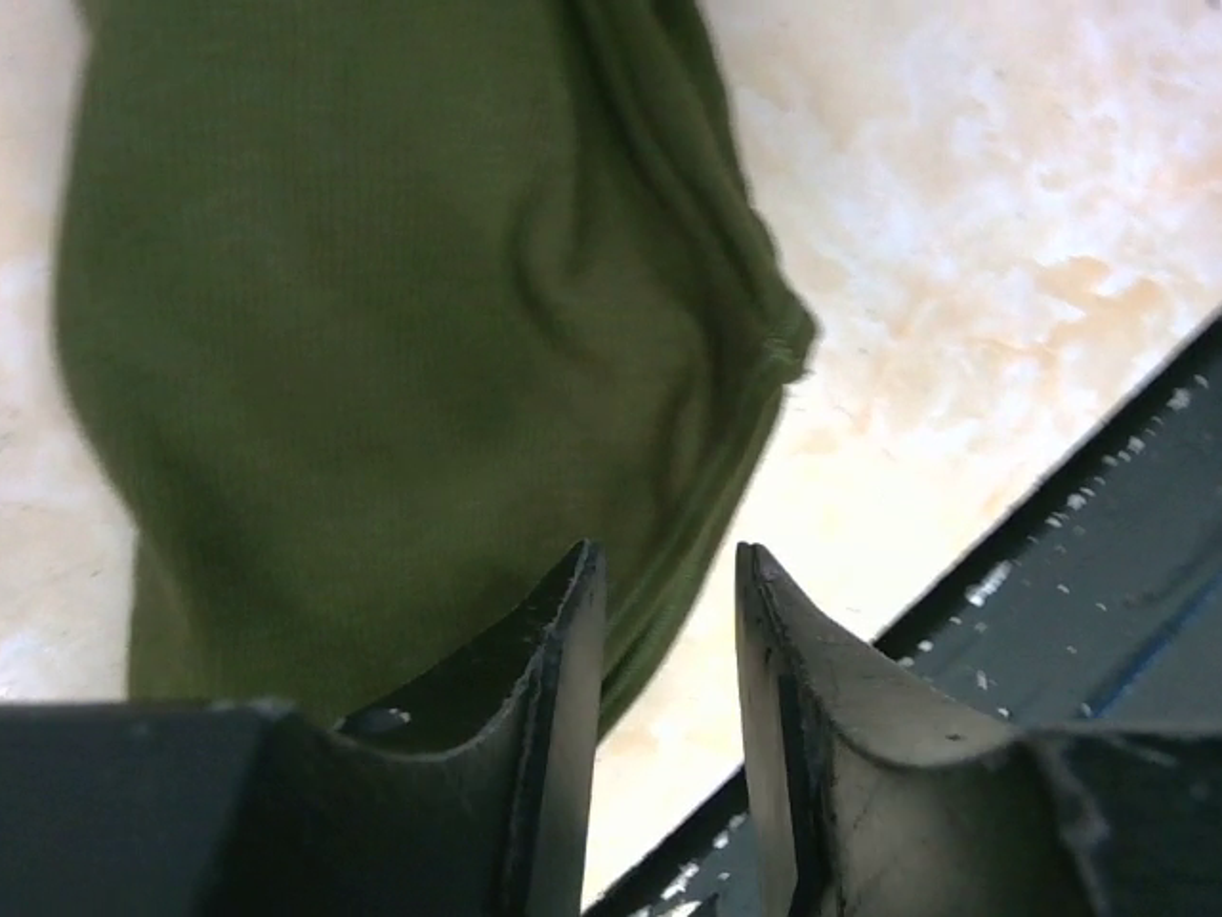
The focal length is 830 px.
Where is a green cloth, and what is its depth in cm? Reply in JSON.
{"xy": [432, 323], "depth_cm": 17.9}
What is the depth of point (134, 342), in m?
0.155
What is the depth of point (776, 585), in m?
0.119
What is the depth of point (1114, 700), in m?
0.259
